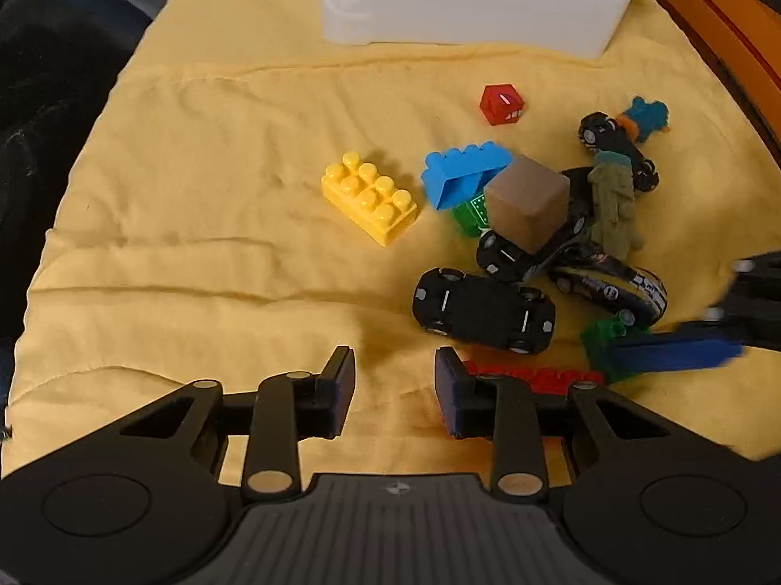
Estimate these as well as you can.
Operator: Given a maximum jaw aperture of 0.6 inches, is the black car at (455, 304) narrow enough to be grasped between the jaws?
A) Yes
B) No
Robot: B) No
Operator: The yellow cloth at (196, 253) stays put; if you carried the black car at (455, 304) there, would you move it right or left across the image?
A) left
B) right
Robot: A) left
